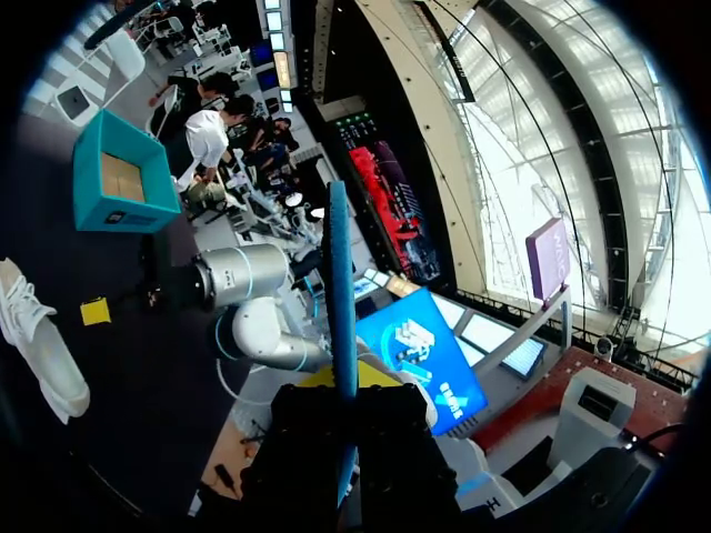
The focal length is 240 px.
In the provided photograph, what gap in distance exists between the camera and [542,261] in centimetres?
155.3

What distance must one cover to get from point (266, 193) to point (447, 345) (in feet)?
11.524

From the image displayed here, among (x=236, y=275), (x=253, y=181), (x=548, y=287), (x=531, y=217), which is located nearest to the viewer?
(x=236, y=275)

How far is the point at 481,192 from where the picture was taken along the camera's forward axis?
518.4 cm

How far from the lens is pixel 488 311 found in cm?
467.8

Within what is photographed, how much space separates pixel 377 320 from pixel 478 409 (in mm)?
1018

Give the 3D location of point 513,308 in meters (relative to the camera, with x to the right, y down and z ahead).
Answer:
(3.376, 0.765, 4.085)

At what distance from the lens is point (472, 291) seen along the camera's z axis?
6.253 m

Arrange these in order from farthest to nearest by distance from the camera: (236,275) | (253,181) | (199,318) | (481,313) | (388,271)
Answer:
(388,271)
(481,313)
(253,181)
(199,318)
(236,275)

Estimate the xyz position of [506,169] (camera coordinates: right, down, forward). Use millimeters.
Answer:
(3569, -2402, 4276)

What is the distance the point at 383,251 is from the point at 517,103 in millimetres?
5873

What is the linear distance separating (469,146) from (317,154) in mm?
4554

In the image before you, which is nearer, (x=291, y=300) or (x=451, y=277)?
(x=291, y=300)

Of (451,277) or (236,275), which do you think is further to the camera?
(451,277)

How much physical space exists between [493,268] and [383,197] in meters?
3.751

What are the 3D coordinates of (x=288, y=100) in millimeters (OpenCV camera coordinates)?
(-2229, -5857, 6242)

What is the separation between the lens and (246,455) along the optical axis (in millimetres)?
1269

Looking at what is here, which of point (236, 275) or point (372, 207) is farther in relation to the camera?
point (372, 207)

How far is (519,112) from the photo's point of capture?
10.602 feet

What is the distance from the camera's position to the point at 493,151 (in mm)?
4348

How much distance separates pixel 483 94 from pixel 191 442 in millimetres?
6703

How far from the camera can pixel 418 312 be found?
63.30 inches

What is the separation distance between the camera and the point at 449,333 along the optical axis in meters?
1.526
